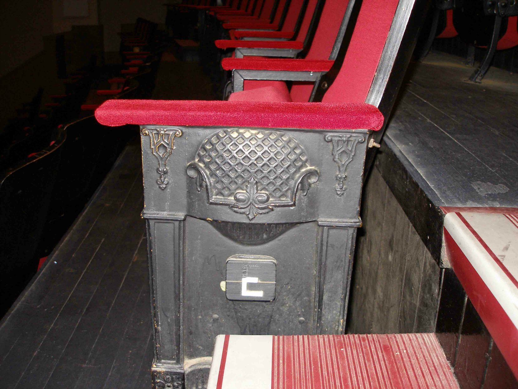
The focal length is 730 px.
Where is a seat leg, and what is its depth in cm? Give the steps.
Location: (488, 53)
Endpoints: (476, 82), (501, 17)
Apparent span = sqrt((501 - 476)^2 + (82 - 17)^2) = 70 px
Physical span: about 28.0 cm
Distance from the camera = focal length * physical span / apparent span = 730 * 28.0 / 70 = 292.0 cm
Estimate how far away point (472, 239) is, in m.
1.45
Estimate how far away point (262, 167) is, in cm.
161.3
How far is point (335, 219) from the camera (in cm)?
164.7
